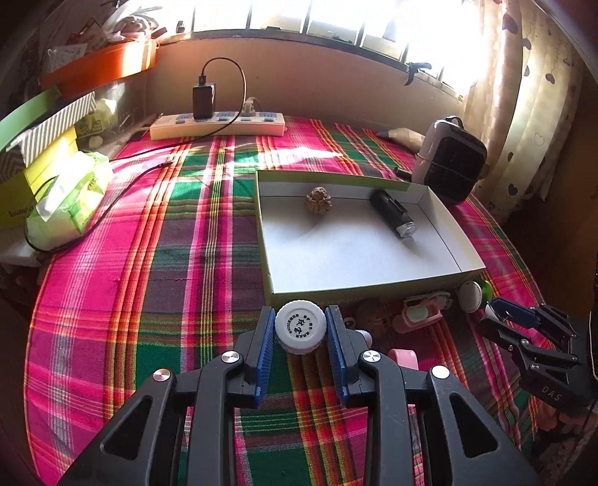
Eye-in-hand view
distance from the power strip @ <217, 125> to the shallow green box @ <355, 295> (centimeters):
36.1
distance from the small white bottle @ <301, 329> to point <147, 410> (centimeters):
7.9
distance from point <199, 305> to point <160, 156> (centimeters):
26.8
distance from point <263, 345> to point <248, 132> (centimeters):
38.1
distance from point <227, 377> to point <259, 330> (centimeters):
2.9
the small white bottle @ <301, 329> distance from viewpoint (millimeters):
109
